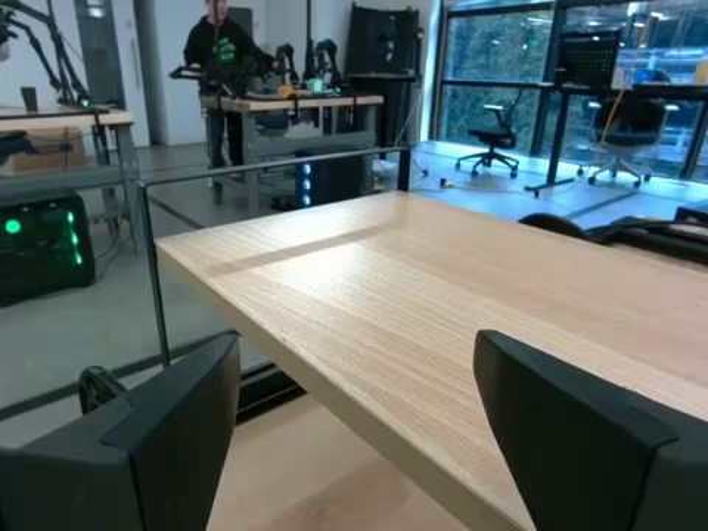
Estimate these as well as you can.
Query: Pick the farther one: point column 149, row 356 or point column 676, row 101. Reply in plain English.
Result: My answer is point column 676, row 101.
Query: Check whether point column 316, row 145 lies at a greater depth than point column 68, row 339.
Result: Yes.
Query: What is the depth value of point column 86, row 53? Measure in feet. Reply in plain English.
Result: It's about 15.0 ft away.
Query: Point column 351, row 62 is how far from the camera? Measure in feet. Reply in plain English.
Result: 12.5 ft from the camera.
Query: From where this photo was taken, how far away is point column 332, row 369? Measure in feet. Reply in plain English.
Result: Roughly 0.5 ft from the viewpoint.
Query: Distance between point column 86, row 53 and point column 332, row 369 please
Measure in feet. Reply in plain English.
Result: ~18.4 ft
